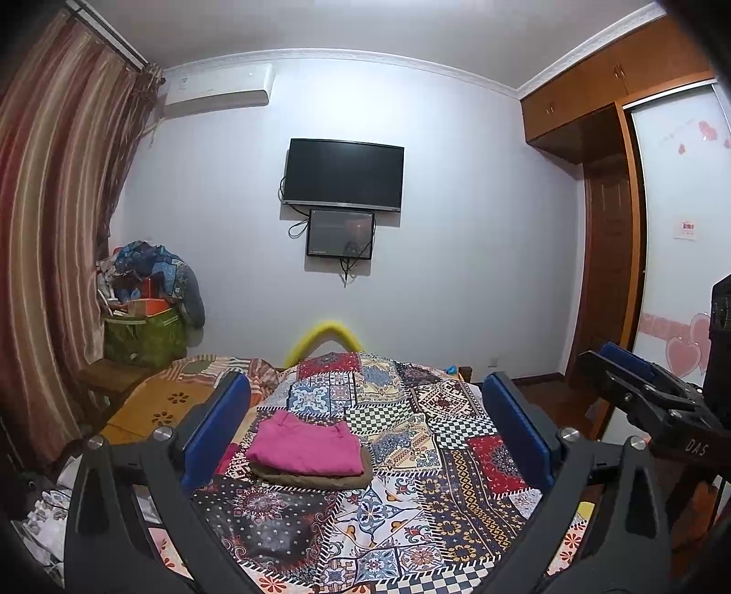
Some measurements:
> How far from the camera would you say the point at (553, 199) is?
186 centimeters
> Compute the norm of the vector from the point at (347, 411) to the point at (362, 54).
221 centimeters
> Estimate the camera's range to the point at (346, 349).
180 centimeters
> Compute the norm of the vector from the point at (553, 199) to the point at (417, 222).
127 centimeters
